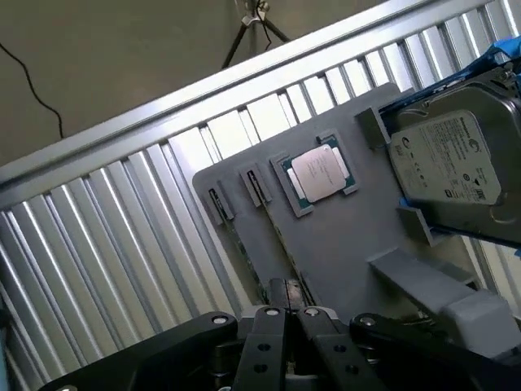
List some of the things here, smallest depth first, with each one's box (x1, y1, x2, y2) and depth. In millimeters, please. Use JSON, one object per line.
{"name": "silver hard drive", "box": [385, 62, 521, 247], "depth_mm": 199}
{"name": "black tripod", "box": [221, 2, 291, 69], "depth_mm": 746}

